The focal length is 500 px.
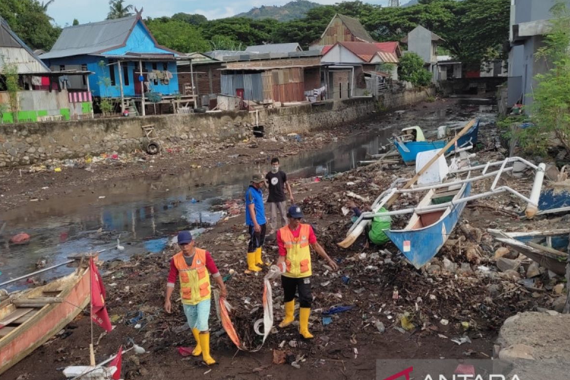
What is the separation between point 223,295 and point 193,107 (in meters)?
21.8

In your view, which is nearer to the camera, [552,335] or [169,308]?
[552,335]

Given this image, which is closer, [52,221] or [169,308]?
[169,308]

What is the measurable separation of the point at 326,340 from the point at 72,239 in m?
8.42

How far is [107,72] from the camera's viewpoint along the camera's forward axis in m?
25.1

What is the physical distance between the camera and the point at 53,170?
18489 millimetres

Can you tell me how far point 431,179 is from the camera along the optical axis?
10371 mm

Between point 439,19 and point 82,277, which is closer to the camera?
point 82,277

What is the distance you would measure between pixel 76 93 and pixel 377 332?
1920cm

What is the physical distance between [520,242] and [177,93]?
78.5ft

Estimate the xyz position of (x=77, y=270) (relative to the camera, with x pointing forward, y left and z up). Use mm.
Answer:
(7404, 3093, -1207)

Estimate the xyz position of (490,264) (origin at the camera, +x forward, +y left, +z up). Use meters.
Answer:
(7.46, -3.09, -1.12)

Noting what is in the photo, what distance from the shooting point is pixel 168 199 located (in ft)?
51.6

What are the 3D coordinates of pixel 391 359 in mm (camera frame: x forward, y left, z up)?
(5471, -1172, -1875)

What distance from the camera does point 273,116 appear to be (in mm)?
27466

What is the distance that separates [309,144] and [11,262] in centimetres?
1762

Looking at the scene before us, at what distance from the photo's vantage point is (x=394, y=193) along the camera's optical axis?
9242mm

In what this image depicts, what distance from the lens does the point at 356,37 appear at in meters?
50.4

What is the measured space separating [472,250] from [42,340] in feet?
20.3

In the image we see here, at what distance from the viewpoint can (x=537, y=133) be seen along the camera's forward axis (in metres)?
12.3

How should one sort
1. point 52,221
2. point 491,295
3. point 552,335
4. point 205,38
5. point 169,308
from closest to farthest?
1. point 552,335
2. point 169,308
3. point 491,295
4. point 52,221
5. point 205,38

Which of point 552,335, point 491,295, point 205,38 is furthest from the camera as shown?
point 205,38

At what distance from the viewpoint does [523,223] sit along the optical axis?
8997 millimetres
